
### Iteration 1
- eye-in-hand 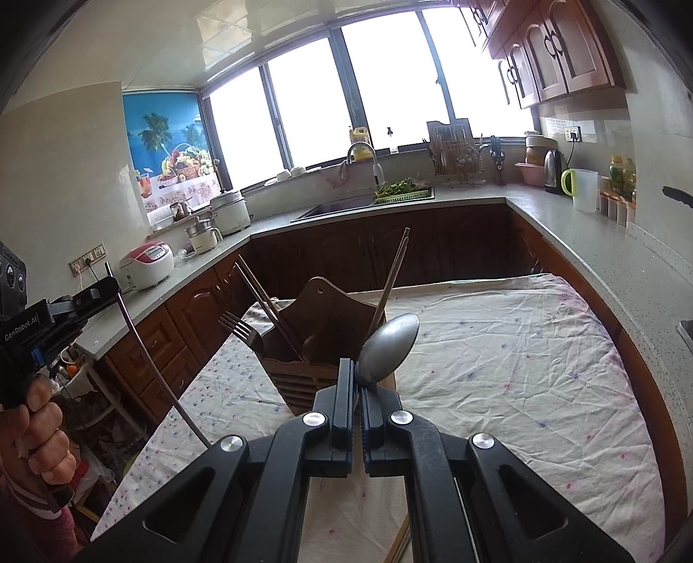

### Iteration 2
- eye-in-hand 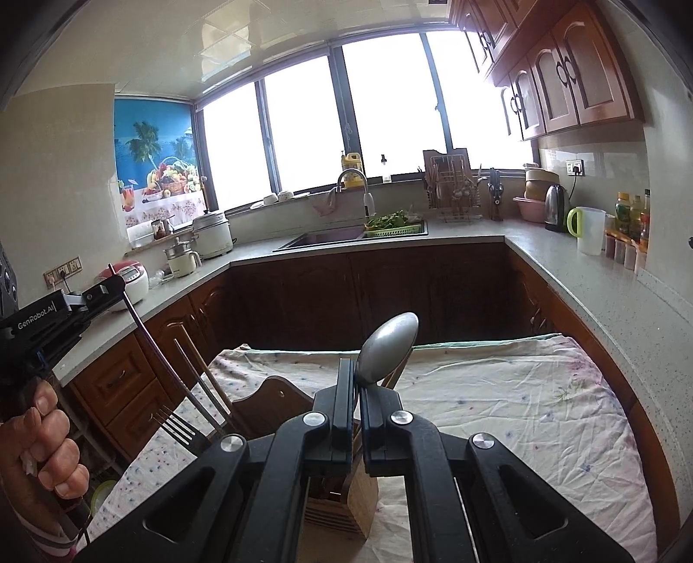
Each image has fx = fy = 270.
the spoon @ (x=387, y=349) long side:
1.4 inches
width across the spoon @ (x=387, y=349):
0.7 inches
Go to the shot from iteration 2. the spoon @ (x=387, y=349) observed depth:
4.0 inches
